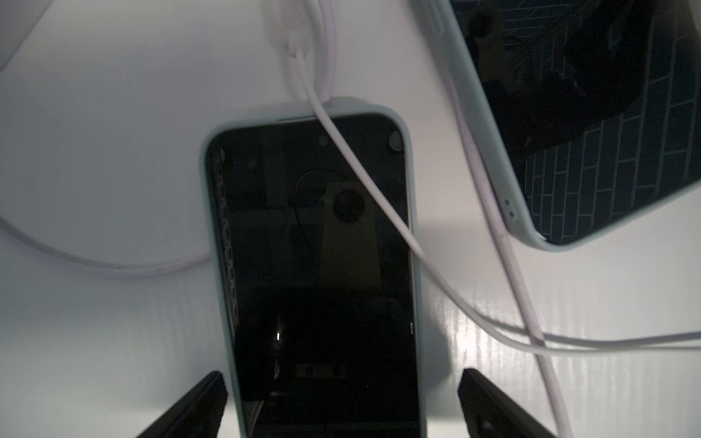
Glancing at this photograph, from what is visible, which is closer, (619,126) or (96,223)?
(619,126)

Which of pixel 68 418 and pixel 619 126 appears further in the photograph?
pixel 68 418

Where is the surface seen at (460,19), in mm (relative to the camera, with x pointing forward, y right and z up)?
(75, 36, 61)

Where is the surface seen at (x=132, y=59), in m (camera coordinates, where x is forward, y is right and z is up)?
(0.089, -0.077, 0.059)

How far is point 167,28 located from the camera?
3.45 inches

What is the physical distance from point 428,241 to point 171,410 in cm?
9.4

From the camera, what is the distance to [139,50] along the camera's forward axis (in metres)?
0.09

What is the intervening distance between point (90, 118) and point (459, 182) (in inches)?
5.48

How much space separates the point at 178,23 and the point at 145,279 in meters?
0.09

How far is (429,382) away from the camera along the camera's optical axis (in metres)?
0.10

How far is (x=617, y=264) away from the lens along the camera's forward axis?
0.09 meters

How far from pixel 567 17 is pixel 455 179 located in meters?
0.05

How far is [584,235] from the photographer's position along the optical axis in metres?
0.08

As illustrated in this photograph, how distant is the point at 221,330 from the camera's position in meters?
0.10

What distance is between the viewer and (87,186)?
0.311ft

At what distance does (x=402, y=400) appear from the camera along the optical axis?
9.5 centimetres

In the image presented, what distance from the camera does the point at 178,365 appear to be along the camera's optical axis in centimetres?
10.2

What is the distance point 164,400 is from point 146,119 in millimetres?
107

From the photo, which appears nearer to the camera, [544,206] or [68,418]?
[544,206]

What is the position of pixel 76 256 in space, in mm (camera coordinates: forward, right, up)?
(98, -107, -9)

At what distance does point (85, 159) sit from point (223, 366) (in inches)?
3.66
